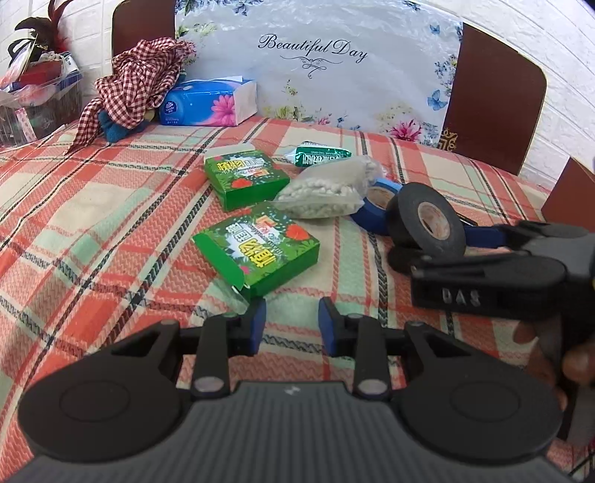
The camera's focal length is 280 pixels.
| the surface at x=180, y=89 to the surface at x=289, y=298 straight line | 36 centimeters |
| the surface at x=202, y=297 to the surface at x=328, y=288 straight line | 8 centimeters |
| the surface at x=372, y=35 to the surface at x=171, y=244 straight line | 40 centimeters |
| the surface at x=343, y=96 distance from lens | 40 centimeters |
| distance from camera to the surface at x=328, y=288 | 17 centimeters |
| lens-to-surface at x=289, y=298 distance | 17 centimeters |
